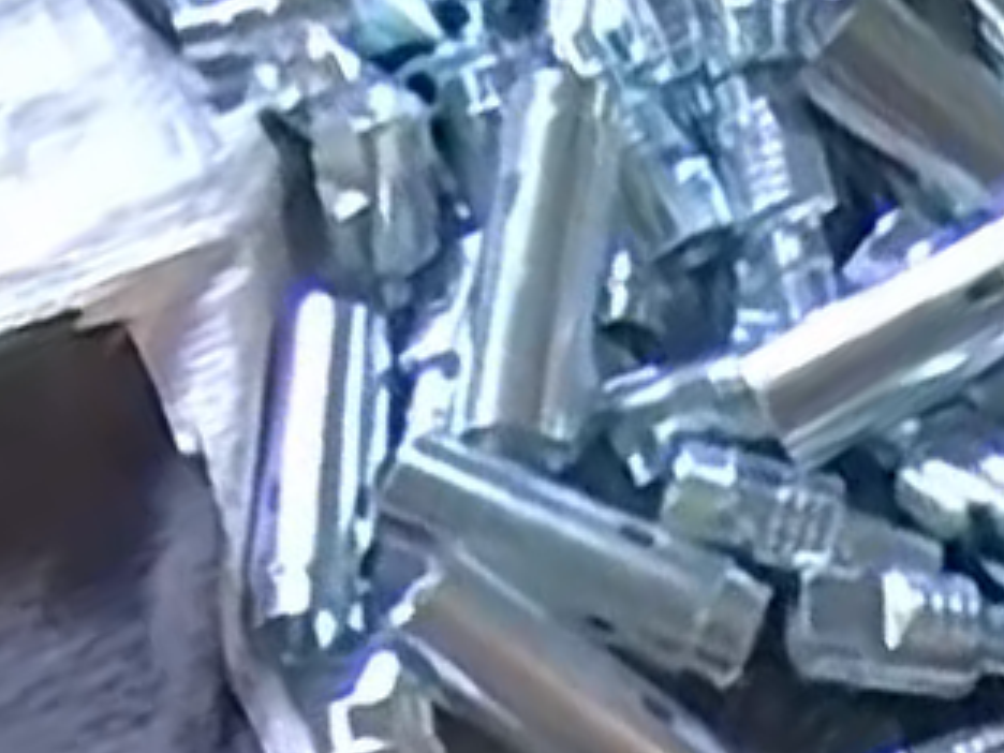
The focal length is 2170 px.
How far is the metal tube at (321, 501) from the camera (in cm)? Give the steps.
Edges: (345, 297), (293, 666)
Actual span: about 7.0 cm
Span in the image = sqrt((345 - 293)^2 + (666 - 297)^2) = 373 px
Distance from the camera = focal length * actual span / span in the image = 2170 * 7.0 / 373 = 40.7 cm
